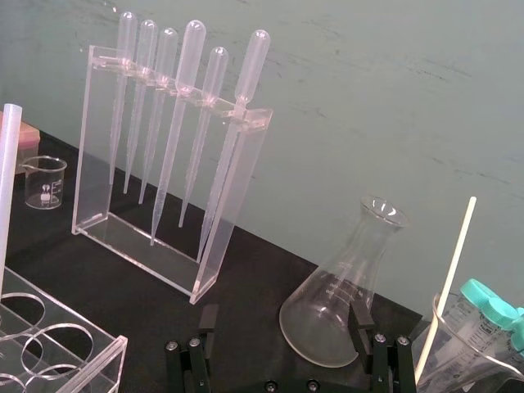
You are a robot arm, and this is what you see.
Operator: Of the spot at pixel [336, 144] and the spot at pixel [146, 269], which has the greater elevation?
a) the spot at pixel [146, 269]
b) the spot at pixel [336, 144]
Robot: b)
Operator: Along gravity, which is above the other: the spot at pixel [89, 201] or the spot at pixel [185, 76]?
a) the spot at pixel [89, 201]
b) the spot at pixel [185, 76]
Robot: b)
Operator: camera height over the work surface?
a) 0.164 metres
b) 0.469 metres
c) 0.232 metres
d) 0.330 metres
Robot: c)
